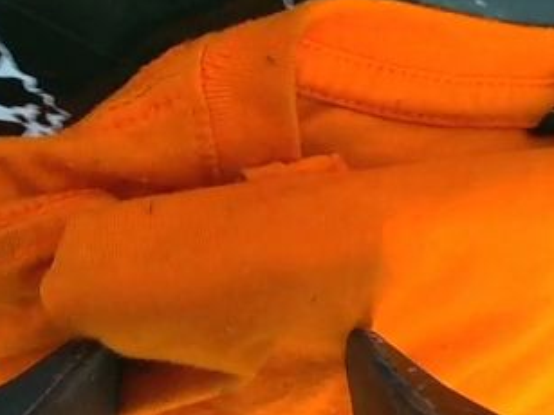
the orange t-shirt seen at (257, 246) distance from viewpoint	5.0 in
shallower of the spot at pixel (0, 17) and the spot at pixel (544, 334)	the spot at pixel (0, 17)
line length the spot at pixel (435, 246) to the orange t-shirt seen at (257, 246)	1.3 in
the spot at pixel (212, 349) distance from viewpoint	5.1 in
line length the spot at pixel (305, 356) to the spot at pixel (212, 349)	0.8 in
